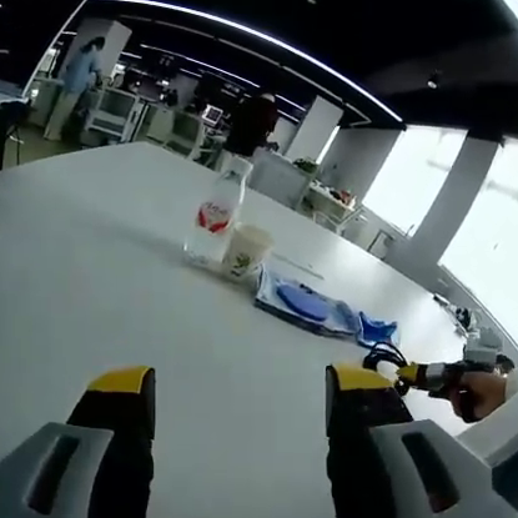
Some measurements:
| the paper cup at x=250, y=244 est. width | 6cm |
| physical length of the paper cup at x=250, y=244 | 9cm |
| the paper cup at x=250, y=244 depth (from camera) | 39cm |
